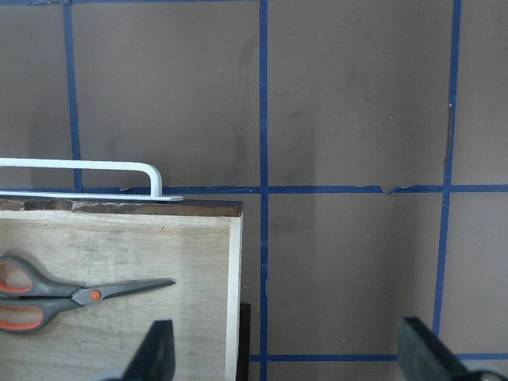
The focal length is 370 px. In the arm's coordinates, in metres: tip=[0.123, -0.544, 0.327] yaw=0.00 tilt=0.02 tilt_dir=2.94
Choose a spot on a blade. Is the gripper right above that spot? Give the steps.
Blade: pixel (132, 287)
Going straight down, the gripper lands at: (270, 212)
Gap right in the picture ~ -0.137 m
Gap up in the picture ~ -0.052 m
Picture right, in the arm's axes = (cos(yaw), sin(yaw)) = (cos(0.00), sin(0.00)) = (1.000, 0.000)
Picture up, in the arm's axes = (-sin(yaw), cos(yaw)) = (0.000, 1.000)
Move = gap right * picture right + gap up * picture up = -0.137 * (1.000, 0.000) + (-0.052) * (0.000, 1.000) = (-0.137, -0.052) m
Target = tip + move = (0.123, -0.544) + (-0.137, -0.052) = (-0.014, -0.596) m
Length of the move = sqrt((-0.137)**2 + (-0.052)**2) = 0.147 m
Lined up (within 0.02 m)? 0.147 >= 0.02, so no
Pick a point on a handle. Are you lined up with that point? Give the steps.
Handle: pixel (21, 315)
Going straight down, the gripper lands at: (270, 212)
Gap right in the picture ~ -0.252 m
Gap up in the picture ~ -0.081 m
Picture right, in the arm's axes = (cos(yaw), sin(yaw)) = (cos(0.00), sin(0.00)) = (1.000, 0.000)
Picture up, in the arm's axes = (-sin(yaw), cos(yaw)) = (0.000, 1.000)
Move = gap right * picture right + gap up * picture up = -0.252 * (1.000, 0.000) + (-0.081) * (0.000, 1.000) = (-0.252, -0.081) m
Target = tip + move = (0.123, -0.544) + (-0.252, -0.081) = (-0.129, -0.625) m
Length of the move = sqrt((-0.252)**2 + (-0.081)**2) = 0.265 m
Lined up (within 0.02 m)? 0.265 >= 0.02, so no
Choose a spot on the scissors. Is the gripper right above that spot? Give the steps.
Scissors: pixel (32, 303)
Going straight down, the gripper lands at: (270, 212)
Gap right in the picture ~ -0.234 m
Gap up in the picture ~ -0.065 m
Picture right, in the arm's axes = (cos(yaw), sin(yaw)) = (cos(0.00), sin(0.00)) = (1.000, 0.000)
Picture up, in the arm's axes = (-sin(yaw), cos(yaw)) = (0.000, 1.000)
Move = gap right * picture right + gap up * picture up = -0.234 * (1.000, 0.000) + (-0.065) * (0.000, 1.000) = (-0.234, -0.065) m
Target = tip + move = (0.123, -0.544) + (-0.234, -0.065) = (-0.111, -0.609) m
Length of the move = sqrt((-0.234)**2 + (-0.065)**2) = 0.243 m
Lined up (within 0.02 m)? 0.243 >= 0.02, so no
